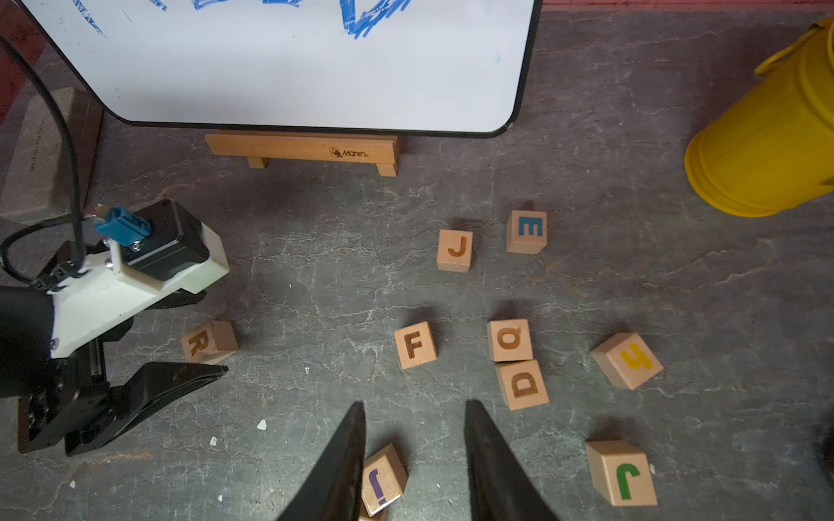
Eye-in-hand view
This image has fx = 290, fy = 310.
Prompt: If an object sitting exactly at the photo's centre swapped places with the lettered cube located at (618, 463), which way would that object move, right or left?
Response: Right.

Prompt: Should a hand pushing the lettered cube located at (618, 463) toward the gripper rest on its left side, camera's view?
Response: No.

